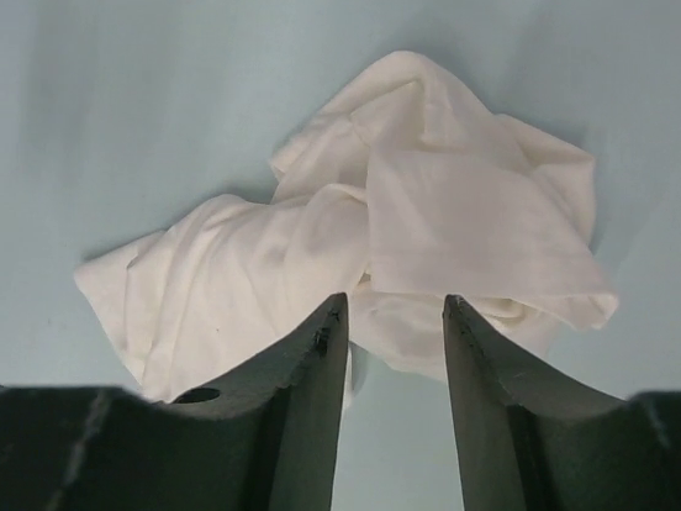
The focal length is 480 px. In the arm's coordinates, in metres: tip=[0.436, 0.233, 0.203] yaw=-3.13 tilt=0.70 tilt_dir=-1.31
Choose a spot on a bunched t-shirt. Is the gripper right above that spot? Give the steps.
Bunched t-shirt: pixel (431, 205)
Where the gripper would land: (436, 240)
Offset right in the picture ≈ -0.004 m
Offset up in the picture ≈ 0.016 m
Picture right, in the arm's axes = (cos(yaw), sin(yaw)) = (cos(-3.13), sin(-3.13)) = (-1.000, -0.012)
Picture up, in the arm's axes = (-sin(yaw), cos(yaw)) = (0.012, -1.000)
Move = offset right × picture right + offset up × picture up = -0.004 × (-1.000, -0.012) + 0.016 × (0.012, -1.000) = (0.004, -0.016) m
New position = tip + move = (0.436, 0.233) + (0.004, -0.016) = (0.440, 0.217) m
Length of the move = √(0.004² + (-0.016)²) = 0.016 m
Lined up (within 0.02 m)? 0.016 < 0.02, so yes
